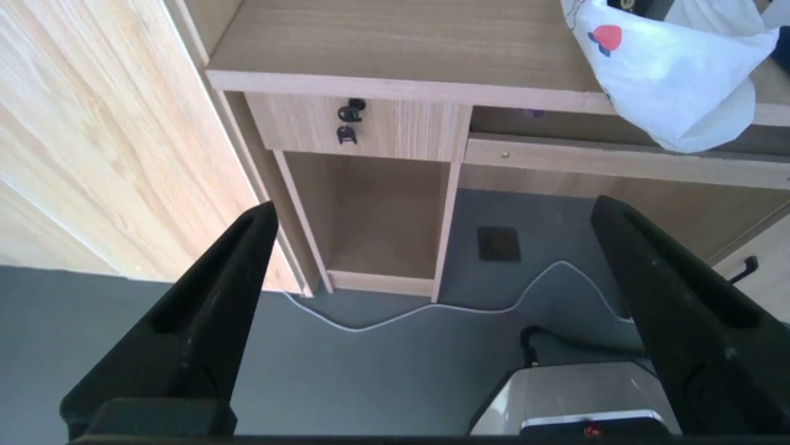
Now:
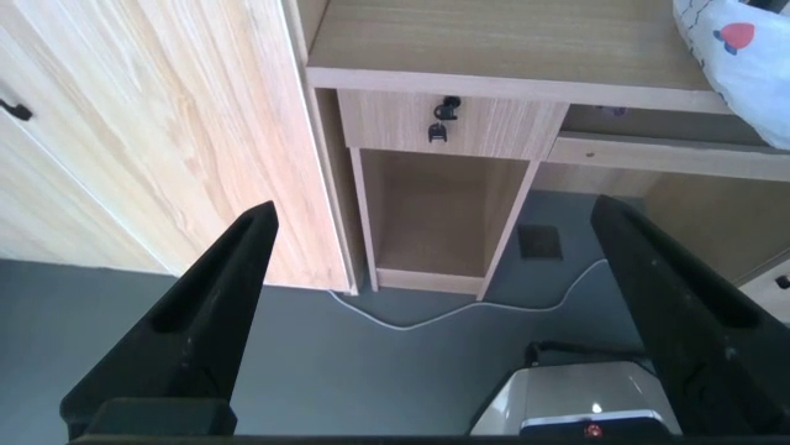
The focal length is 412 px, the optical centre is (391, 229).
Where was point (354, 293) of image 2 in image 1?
[309, 295]
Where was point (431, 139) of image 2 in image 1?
[341, 141]
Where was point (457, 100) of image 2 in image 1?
[362, 103]
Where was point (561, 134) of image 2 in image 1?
[471, 135]
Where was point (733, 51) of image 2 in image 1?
[607, 53]
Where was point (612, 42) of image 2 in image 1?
[516, 44]
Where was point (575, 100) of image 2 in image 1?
[477, 102]
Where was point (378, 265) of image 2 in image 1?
[329, 267]
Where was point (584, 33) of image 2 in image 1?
[489, 35]
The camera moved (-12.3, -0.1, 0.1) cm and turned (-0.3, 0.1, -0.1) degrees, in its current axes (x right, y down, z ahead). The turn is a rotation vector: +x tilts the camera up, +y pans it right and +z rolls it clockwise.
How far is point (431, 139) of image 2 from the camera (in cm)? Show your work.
In image 1: (341, 141)
Lens distortion: small
With the camera's turn undone = (341, 141) rotated by (0.3, -0.1, 0.1) degrees = (340, 139)
Parallax in x = 340 − 431 = -91 px
Pixels from centre = 340 − 391 = -51 px
Depth = (focal length × move right − pixels from centre × move ahead) / parallax = (412 × (-12.3) − (-51) × 0.1) / (-91) = (-5067.6 − (-5.1)) / (-91) = -5062.5 / (-91) = 55.6 cm
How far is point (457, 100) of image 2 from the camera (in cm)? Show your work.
In image 1: (362, 103)
Lens distortion: small
With the camera's turn undone = (362, 103) rotated by (0.3, -0.1, 0.1) degrees = (361, 101)
Parallax in x = 361 − 457 = -96 px
Pixels from centre = 361 − 391 = -30 px
Depth = (focal length × move right − pixels from centre × move ahead) / parallax = (412 × (-12.3) − (-30) × 0.1) / (-96) = (-5067.6 − (-3)) / (-96) = -5064.6 / (-96) = 52.8 cm
